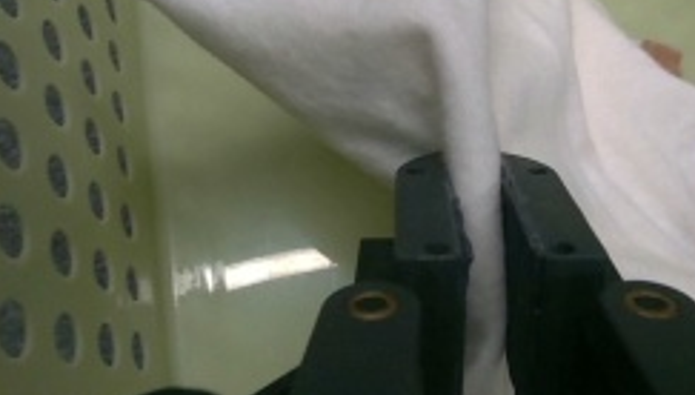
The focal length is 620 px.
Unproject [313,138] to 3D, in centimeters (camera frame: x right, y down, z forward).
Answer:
(-0.9, -1.7, 17.8)

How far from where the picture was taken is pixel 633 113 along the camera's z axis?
16.8cm

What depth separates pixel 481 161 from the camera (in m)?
0.10

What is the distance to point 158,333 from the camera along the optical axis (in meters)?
0.15

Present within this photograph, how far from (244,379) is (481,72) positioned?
98 mm

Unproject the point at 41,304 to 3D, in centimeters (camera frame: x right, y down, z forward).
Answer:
(-4.9, 1.7, 10.8)

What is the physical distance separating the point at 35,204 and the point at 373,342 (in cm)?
7.4

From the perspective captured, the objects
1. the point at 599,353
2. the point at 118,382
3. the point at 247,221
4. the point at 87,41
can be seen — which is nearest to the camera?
the point at 599,353

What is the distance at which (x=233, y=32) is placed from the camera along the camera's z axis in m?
0.11

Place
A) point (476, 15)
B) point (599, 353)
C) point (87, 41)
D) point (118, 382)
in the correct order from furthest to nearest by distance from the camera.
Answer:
point (87, 41)
point (118, 382)
point (476, 15)
point (599, 353)

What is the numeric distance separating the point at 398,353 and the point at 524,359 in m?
0.03

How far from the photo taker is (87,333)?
12.1 centimetres

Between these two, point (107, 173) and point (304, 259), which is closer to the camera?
point (107, 173)

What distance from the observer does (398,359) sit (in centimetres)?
6.3

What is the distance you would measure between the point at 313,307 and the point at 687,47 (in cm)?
13.9

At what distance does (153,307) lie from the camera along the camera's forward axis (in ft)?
0.51

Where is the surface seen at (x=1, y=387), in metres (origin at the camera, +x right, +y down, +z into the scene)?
(-0.048, 0.027, 0.094)

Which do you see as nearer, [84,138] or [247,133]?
[84,138]

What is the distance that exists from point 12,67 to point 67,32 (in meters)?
0.03

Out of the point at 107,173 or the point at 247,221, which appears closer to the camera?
the point at 107,173

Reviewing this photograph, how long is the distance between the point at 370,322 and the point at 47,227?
0.235 feet

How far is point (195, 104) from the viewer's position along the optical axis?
0.18m

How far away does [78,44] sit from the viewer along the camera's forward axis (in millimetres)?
144
